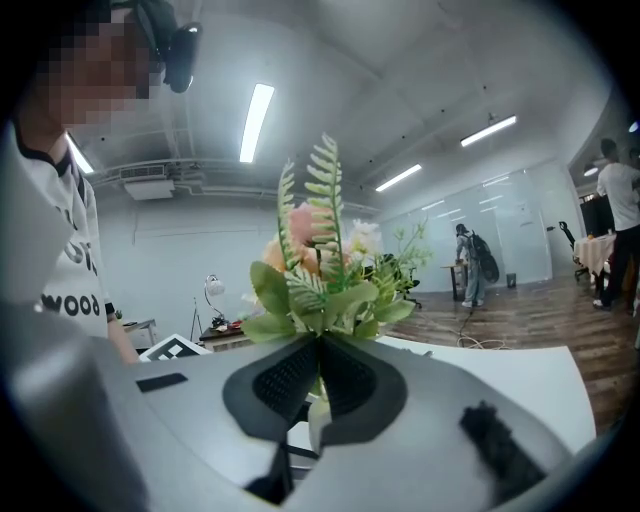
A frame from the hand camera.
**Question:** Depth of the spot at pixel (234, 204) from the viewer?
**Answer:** 2.80 m.

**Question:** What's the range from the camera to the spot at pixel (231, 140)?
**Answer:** 2.07 m.

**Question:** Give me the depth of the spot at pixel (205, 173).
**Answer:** 2.20 m.

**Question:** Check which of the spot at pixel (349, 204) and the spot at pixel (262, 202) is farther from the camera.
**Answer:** The spot at pixel (349, 204).

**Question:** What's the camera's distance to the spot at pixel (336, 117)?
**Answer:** 2.13 m.

